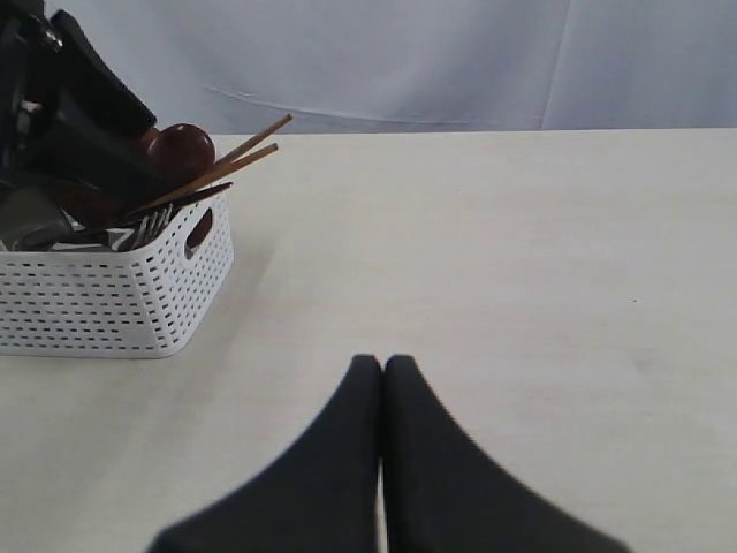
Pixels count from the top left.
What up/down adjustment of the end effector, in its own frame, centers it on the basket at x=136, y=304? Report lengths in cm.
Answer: down 8.0 cm
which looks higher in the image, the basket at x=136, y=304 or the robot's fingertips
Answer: the basket at x=136, y=304
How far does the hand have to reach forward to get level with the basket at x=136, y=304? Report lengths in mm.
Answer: 224 mm
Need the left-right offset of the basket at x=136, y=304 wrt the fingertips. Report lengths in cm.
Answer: left 14.3 cm
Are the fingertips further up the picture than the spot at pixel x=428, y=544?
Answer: yes
